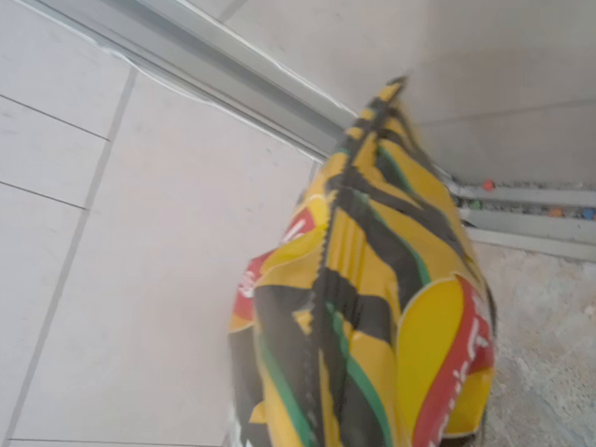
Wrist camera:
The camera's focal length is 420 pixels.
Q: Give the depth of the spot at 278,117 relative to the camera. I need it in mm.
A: 258
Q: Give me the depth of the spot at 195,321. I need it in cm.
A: 27.2
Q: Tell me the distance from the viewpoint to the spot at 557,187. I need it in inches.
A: 9.1
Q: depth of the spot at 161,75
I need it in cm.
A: 24.8
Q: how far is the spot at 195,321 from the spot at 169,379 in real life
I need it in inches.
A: 1.4
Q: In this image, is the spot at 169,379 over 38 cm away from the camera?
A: No.
